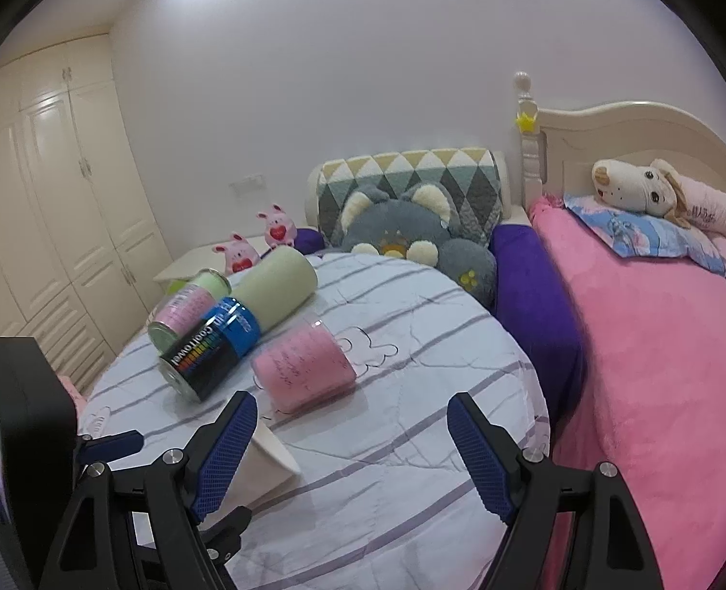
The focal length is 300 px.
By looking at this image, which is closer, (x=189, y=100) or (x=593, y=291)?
(x=593, y=291)

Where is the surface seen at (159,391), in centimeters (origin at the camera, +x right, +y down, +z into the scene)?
(-24.2, 11.0, 28.0)

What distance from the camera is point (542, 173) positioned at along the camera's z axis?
0.90 metres

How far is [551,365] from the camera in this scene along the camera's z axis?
445mm

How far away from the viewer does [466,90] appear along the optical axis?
0.84 m

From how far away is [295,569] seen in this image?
0.12 meters

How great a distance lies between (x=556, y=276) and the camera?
582 mm

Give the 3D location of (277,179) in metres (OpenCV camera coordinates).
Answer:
(-0.396, -0.555, 1.295)

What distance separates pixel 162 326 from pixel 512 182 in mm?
1169

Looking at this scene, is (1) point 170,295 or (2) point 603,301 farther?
(1) point 170,295

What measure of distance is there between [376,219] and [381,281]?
547 millimetres

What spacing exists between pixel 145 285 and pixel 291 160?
1364mm

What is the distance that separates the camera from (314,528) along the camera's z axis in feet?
0.47

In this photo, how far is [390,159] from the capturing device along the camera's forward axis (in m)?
1.02

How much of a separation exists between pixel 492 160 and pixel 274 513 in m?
1.07

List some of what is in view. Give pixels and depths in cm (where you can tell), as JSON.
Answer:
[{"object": "cup", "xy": [272, 454], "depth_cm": 14.7}, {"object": "pink blanket", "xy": [645, 375]}]

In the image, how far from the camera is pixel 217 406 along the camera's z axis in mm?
252

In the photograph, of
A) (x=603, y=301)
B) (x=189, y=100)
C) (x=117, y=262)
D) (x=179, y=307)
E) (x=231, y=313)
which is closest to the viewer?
(x=231, y=313)
